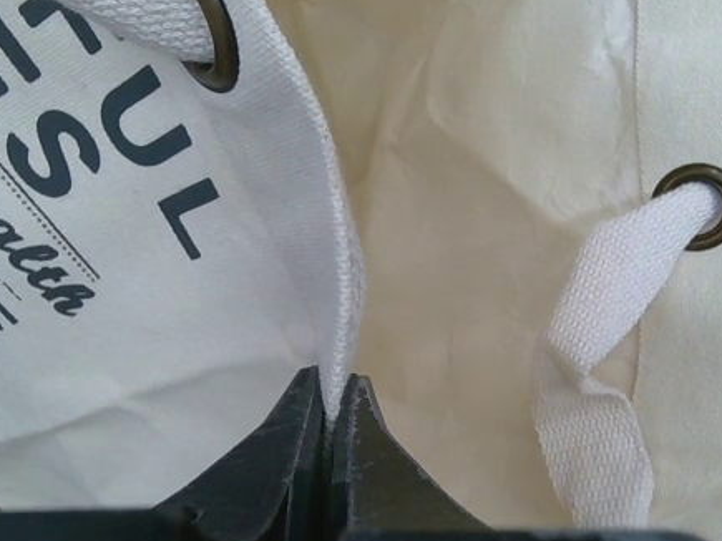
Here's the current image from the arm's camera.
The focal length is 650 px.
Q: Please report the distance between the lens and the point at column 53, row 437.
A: 214 mm
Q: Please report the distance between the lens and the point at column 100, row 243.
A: 169 mm
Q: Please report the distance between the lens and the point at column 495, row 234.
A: 280 mm
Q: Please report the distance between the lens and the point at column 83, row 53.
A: 139 mm
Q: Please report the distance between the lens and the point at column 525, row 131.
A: 265 mm
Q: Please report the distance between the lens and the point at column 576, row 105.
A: 248 mm
